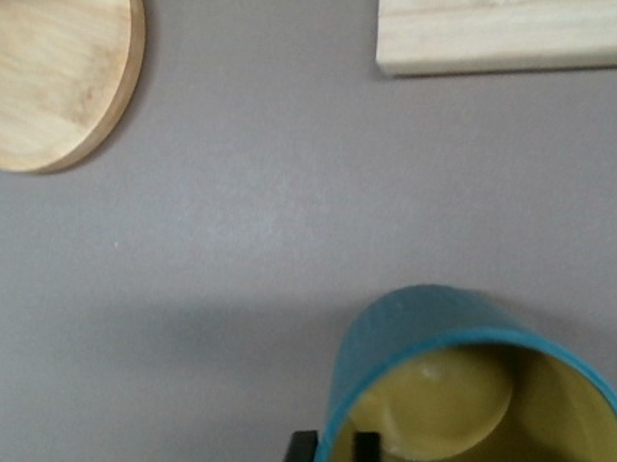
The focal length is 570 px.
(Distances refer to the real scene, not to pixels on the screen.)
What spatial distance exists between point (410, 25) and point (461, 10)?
2.1cm

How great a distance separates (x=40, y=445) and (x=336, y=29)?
26.1 centimetres

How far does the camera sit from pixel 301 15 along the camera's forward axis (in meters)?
0.267

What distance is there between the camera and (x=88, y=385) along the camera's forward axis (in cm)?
30.0

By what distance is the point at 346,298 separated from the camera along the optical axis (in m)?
0.250

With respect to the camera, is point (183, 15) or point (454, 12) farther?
point (183, 15)

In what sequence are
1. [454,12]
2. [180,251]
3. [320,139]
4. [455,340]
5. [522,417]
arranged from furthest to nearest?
[180,251] → [320,139] → [454,12] → [522,417] → [455,340]

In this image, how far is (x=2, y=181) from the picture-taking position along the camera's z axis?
32.9 cm

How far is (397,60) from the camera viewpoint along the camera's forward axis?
233mm

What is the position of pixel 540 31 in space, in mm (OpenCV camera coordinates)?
(88, -76, 209)

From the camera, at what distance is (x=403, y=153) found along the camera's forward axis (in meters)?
0.245

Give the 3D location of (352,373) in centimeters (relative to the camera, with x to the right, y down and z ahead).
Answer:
(1.2, 3.8, 15.0)

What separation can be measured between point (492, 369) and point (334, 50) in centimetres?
15.6

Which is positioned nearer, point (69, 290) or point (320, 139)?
point (320, 139)

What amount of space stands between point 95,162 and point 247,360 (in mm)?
131

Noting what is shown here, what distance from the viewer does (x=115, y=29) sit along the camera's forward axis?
0.291m

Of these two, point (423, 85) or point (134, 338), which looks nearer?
point (423, 85)

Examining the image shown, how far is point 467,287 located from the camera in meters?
0.230

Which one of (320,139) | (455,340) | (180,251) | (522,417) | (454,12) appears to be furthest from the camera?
(180,251)

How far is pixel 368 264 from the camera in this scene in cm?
24.7

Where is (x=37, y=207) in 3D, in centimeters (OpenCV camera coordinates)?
(-14.4, -1.2, 31.9)

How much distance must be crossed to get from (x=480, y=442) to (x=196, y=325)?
14.3cm

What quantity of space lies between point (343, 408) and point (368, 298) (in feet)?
0.376
